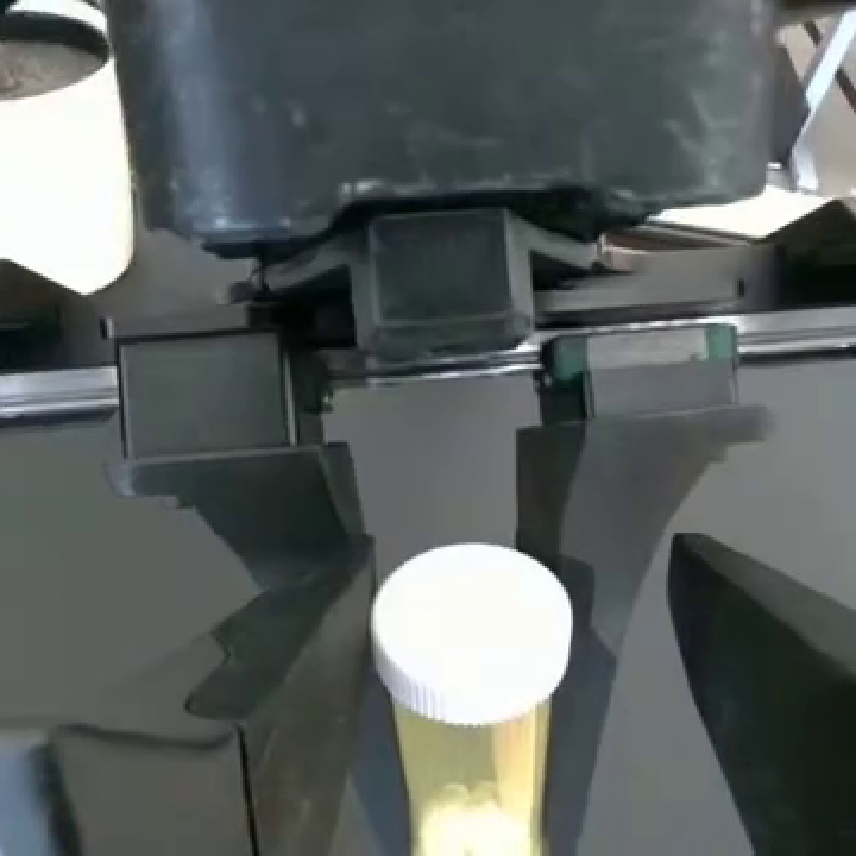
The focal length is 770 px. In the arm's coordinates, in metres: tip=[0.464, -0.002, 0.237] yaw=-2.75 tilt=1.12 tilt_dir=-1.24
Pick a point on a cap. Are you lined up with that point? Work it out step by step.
Cap: at (471, 624)
Spot straight below the gripper: (519, 562)
Offset right in the image ≈ -0.007 m
Offset up in the image ≈ -0.011 m
Image right, in the arm's axes = (cos(yaw), sin(yaw)) = (cos(-2.75), sin(-2.75)) = (-0.924, -0.382)
Image up, in the arm's axes = (-sin(yaw), cos(yaw)) = (0.382, -0.924)
Move = offset right · image right + offset up · image up = -0.007 · (-0.924, -0.382) + (-0.011) · (0.382, -0.924) = (0.002, 0.013) m
Goal = tip + move = (0.464, -0.002) + (0.002, 0.013) = (0.466, 0.011) m
Distance to move = √(0.002² + 0.013²) = 0.013 m
Lined up (within 0.02 m)? 0.013 < 0.02, so yes
